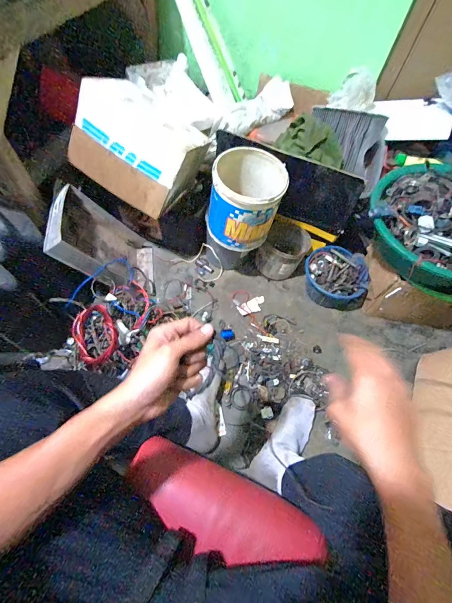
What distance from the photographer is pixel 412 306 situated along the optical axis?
0.882 m

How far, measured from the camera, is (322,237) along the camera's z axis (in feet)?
3.083

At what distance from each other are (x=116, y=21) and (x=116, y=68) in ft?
0.326

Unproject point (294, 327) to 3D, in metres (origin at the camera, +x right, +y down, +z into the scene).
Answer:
(0.209, 0.079, 0.894)

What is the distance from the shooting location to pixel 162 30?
3.053 ft

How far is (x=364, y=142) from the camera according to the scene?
32.00 inches

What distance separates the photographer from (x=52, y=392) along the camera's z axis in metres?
0.814

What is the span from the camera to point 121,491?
1.527 feet

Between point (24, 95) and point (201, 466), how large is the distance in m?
0.830

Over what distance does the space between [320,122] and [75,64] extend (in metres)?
0.623

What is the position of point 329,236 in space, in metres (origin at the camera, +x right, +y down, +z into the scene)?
(0.326, -0.205, 0.926)

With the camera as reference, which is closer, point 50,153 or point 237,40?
point 50,153

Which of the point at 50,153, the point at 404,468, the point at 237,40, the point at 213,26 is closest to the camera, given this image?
the point at 404,468

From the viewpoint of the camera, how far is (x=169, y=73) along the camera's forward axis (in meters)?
0.954

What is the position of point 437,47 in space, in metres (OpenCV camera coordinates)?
(0.578, -0.692, 0.802)

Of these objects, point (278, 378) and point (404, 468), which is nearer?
point (404, 468)

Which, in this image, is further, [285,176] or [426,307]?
[426,307]

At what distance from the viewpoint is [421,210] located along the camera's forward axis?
0.649 m

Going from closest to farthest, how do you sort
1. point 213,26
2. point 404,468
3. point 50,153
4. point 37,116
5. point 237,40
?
point 404,468 → point 37,116 → point 50,153 → point 213,26 → point 237,40

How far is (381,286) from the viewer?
2.714ft

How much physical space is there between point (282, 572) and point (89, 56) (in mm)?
1107

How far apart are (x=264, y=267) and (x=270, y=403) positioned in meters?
0.421

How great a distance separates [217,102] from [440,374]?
101.8 centimetres
